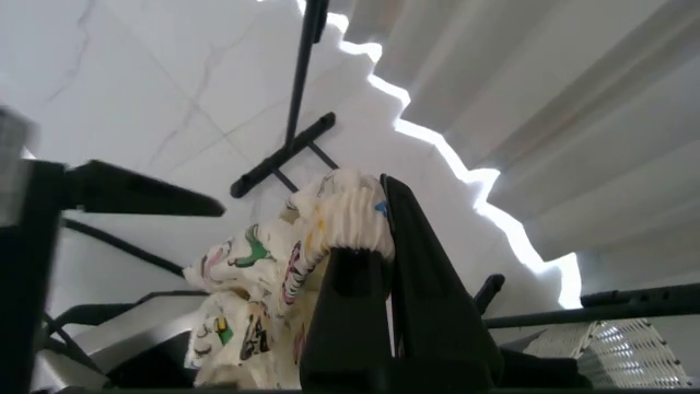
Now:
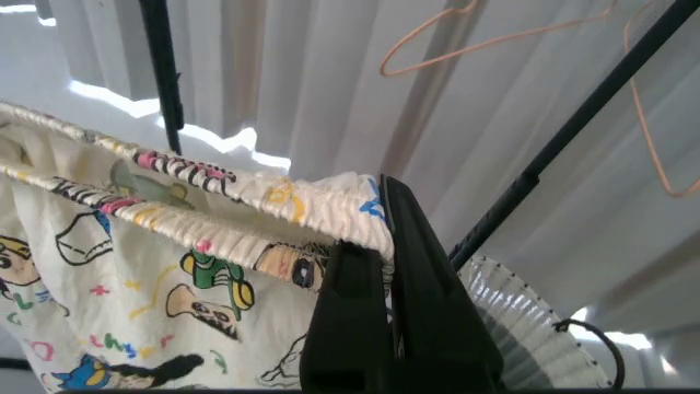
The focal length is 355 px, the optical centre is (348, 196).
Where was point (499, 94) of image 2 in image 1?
out of view
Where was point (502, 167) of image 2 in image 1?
[691, 197]
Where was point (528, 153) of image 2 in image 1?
out of view
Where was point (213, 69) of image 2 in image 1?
out of view
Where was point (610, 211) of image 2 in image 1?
out of view
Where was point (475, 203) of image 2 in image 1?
[623, 221]
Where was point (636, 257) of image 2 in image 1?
out of view
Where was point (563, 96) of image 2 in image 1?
out of view
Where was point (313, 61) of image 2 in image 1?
out of view
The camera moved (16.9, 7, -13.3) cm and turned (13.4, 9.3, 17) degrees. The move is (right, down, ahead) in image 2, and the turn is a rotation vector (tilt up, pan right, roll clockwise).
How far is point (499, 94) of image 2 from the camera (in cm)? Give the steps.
Match in image 1: out of view, so can't triangulate
Depth by eye: about 86.6 cm
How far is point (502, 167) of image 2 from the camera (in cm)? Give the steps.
Match in image 1: (691, 197)
Lens distortion: too large to triangulate
Depth by eye: about 98.1 cm
